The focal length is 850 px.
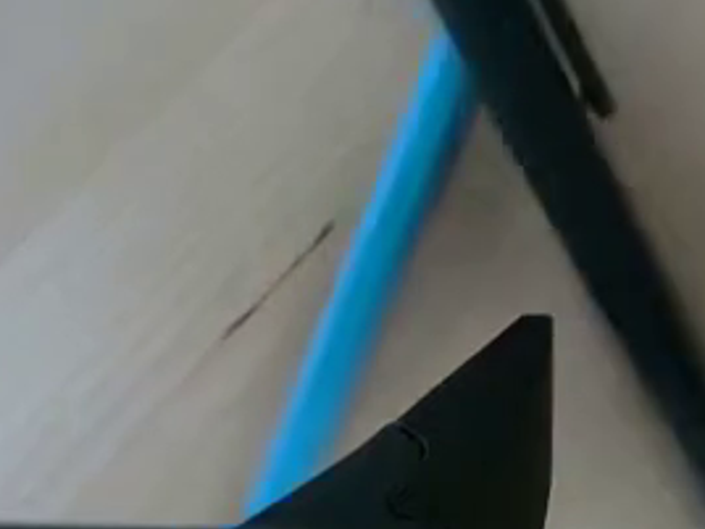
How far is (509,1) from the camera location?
96mm

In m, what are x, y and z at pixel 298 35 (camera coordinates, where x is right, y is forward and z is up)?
(-0.007, 0.112, 0.029)

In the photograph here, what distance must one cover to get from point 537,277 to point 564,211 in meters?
0.01

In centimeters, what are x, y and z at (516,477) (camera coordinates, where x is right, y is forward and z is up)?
(1.5, 7.9, -2.0)

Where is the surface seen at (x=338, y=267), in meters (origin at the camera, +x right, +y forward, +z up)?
(-0.001, 0.117, 0.000)

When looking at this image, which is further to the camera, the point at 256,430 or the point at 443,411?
the point at 256,430

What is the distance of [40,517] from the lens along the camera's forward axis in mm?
134

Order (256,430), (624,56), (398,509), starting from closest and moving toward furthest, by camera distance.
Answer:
(398,509) < (624,56) < (256,430)

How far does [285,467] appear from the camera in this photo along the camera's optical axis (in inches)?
4.88

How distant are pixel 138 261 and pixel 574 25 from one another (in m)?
0.07

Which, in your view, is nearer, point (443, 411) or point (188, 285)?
point (443, 411)

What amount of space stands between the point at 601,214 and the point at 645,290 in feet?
0.04

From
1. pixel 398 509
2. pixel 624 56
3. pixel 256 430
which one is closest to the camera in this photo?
pixel 398 509

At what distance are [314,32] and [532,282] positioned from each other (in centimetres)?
4.3

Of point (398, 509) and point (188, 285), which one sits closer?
point (398, 509)

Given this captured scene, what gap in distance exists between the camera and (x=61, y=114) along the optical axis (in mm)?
120

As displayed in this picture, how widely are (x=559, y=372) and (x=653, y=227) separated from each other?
24mm

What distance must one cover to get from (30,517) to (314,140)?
0.07 metres

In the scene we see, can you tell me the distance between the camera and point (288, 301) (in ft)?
0.39

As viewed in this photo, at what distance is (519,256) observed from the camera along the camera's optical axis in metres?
0.11

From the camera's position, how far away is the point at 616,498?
4.64 inches

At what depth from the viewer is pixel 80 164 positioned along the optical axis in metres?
0.12

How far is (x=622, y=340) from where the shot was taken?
11.2 cm
